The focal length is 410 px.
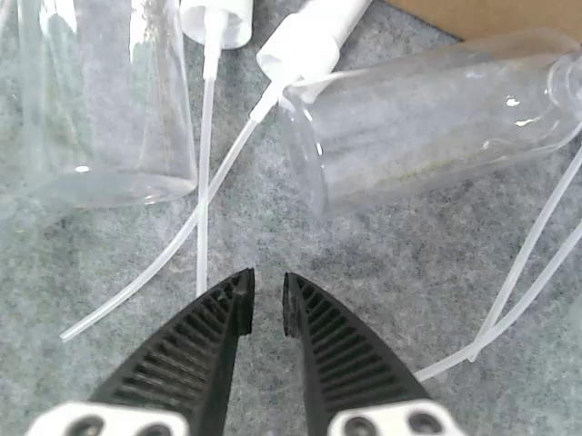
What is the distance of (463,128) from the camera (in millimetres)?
154

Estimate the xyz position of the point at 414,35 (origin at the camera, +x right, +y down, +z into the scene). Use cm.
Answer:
(5.1, -8.0, 18.0)

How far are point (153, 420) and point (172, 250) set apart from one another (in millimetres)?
95

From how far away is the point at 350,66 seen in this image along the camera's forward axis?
176mm

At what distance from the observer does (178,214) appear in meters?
0.16

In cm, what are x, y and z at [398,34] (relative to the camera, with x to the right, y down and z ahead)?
(4.4, -8.1, 17.9)

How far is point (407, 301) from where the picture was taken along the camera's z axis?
0.546ft

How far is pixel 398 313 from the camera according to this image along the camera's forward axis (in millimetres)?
166

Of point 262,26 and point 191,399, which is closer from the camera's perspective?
point 191,399

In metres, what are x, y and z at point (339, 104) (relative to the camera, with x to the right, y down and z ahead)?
(0.015, -0.042, 0.149)

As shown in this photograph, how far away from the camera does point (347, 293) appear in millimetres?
165

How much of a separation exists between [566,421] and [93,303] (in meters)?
0.20

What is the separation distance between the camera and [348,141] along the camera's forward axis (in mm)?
148

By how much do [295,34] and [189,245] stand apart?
9.0 centimetres

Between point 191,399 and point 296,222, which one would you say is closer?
point 191,399

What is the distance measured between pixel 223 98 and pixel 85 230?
0.07 meters

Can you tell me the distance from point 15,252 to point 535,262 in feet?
0.67

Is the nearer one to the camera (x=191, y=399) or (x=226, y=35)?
(x=191, y=399)

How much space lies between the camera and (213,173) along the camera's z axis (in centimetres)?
16.5

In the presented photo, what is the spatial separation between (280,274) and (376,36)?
110mm

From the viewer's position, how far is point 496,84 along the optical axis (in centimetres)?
15.7
